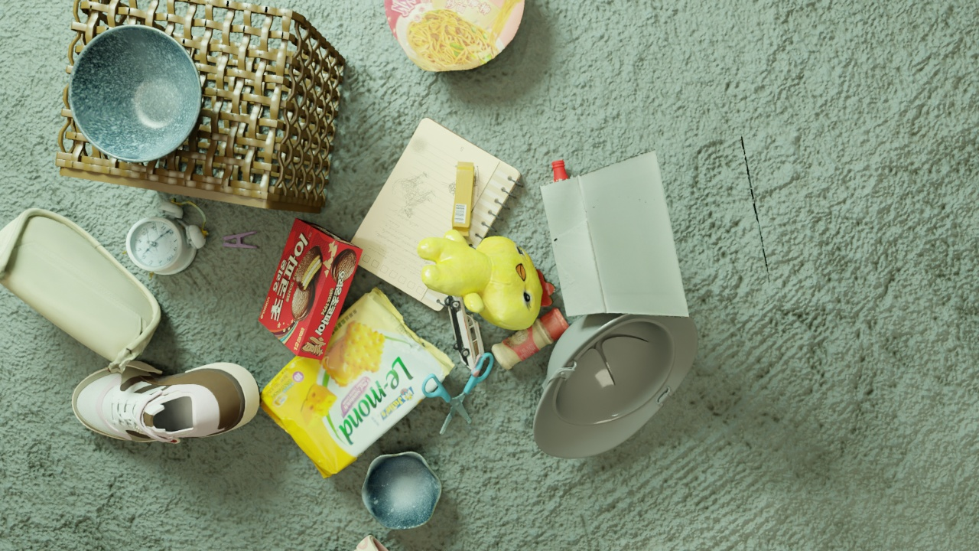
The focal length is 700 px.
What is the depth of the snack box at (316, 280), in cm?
93.0
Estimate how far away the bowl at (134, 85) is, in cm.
73.2
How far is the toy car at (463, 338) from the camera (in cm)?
95.7
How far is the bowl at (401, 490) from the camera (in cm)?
97.8
